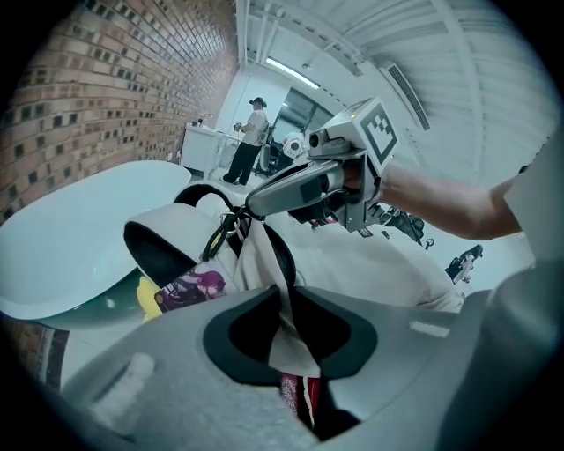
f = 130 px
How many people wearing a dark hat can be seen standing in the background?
One

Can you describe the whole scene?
In the foreground, grey gripper jaws hold a piece of pale fabric, while another gripper with a black-and-white square marker reaches in next to a bare arm. A large smooth white basin-like object sits on the left beside a brick wall. Farther back, a person in a hat stands near a white counter under a bright ceiling light.

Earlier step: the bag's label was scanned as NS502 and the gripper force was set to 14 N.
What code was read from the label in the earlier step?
NS502

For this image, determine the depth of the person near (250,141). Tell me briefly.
About 1932 mm.

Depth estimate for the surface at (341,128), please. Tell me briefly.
The depth is 112 mm.

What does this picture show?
A wide-angle gripper-camera view of a white fabric item being handled by grippers in a room with a brick wall, with a person standing in the background.

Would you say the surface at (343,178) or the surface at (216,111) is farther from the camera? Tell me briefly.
The surface at (216,111) is farther.

